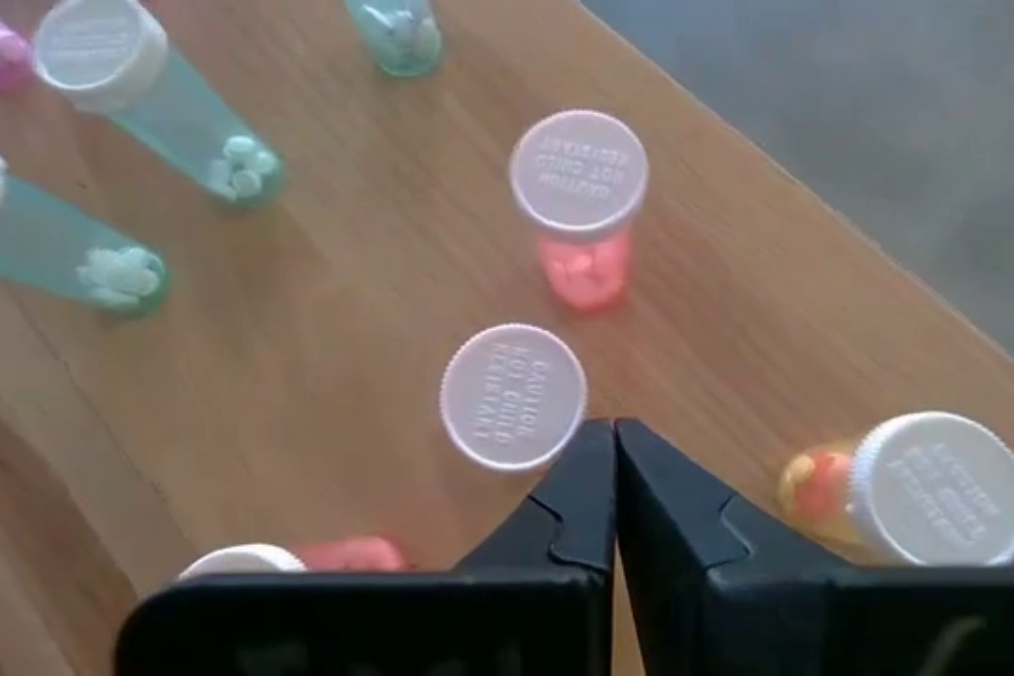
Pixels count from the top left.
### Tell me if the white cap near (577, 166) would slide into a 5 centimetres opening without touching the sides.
yes

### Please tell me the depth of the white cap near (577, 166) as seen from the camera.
Close to 11.7 centimetres.

